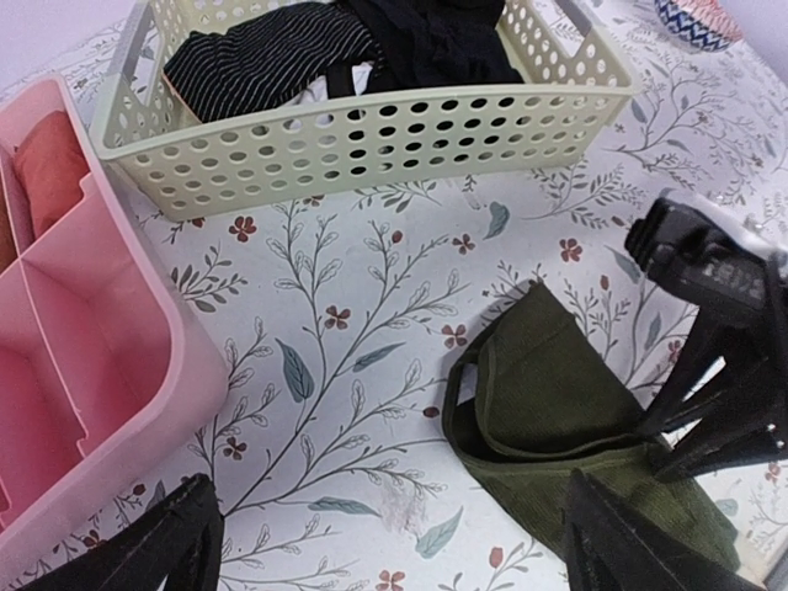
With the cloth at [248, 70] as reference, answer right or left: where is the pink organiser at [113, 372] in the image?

left

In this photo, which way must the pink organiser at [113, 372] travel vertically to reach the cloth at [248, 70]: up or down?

up

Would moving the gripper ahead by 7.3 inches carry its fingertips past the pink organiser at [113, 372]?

Yep

